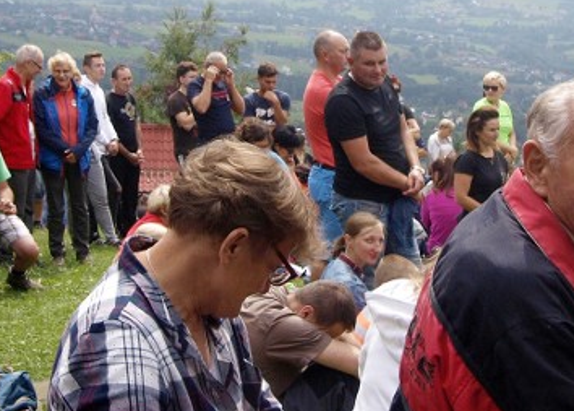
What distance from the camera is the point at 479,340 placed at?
2.41 meters

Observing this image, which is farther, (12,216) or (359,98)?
(12,216)

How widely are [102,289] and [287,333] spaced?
2424 mm

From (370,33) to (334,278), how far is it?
163 centimetres

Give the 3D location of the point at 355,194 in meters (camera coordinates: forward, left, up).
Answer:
(7.40, -0.44, 0.07)

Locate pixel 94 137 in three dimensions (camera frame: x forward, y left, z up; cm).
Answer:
(1088, 178, 64)

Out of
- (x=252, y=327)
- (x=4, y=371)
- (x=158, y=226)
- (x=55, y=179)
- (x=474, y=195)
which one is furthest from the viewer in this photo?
(x=55, y=179)

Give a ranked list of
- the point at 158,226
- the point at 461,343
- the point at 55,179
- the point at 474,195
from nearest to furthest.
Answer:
the point at 461,343, the point at 158,226, the point at 474,195, the point at 55,179

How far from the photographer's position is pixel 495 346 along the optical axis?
2.38 m

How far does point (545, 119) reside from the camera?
2.72 meters

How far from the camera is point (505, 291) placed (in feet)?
7.85

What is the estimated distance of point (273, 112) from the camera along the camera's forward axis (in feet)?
41.6

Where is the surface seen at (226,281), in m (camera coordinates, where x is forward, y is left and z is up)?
(2.56, 0.13, -0.16)

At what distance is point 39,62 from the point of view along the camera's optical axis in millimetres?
10324

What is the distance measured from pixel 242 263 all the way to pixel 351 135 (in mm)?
4654

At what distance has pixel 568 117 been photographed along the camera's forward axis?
2.68m

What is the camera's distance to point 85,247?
10983 mm

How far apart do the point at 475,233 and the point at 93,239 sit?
387 inches

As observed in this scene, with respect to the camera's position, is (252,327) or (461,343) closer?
(461,343)

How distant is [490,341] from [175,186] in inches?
30.0

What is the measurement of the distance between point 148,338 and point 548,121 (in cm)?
105

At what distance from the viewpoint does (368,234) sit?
6622 millimetres
